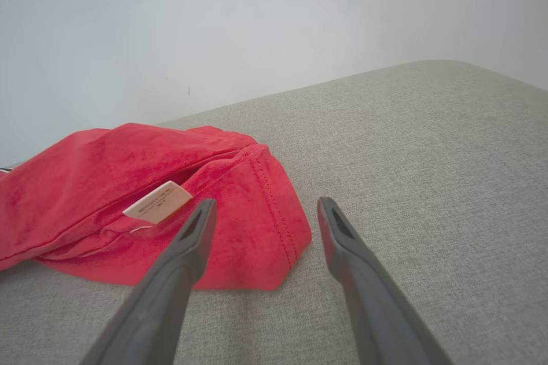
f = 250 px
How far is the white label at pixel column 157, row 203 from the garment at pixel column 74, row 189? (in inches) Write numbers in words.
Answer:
three inches
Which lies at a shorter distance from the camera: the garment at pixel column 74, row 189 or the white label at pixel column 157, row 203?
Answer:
the white label
